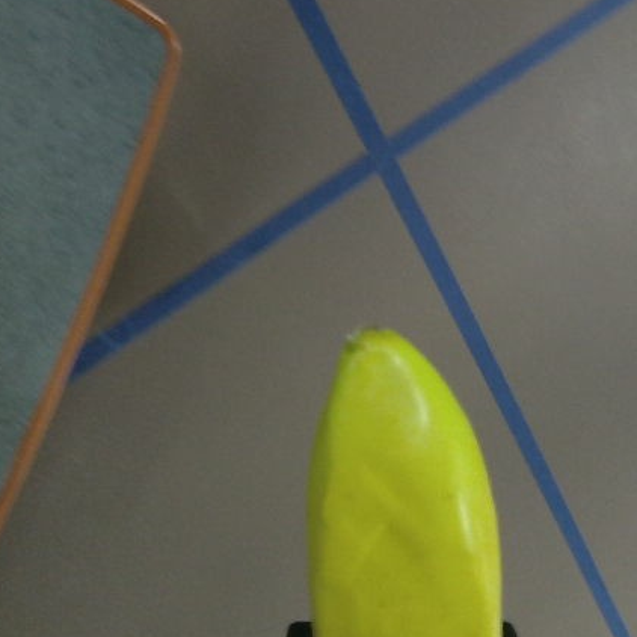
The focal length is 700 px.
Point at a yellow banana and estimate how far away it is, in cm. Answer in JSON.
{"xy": [403, 539], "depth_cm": 14.0}
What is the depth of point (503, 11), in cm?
28.9
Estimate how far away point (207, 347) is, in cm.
28.4
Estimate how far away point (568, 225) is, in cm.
32.4
